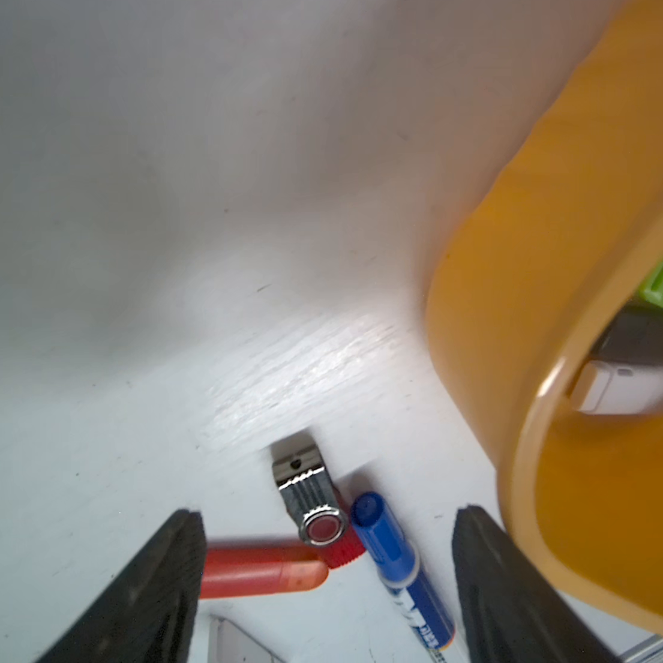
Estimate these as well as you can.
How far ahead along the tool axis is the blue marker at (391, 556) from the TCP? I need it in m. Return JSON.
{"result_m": 0.032}
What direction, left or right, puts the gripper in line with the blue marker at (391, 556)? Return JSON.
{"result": "right"}
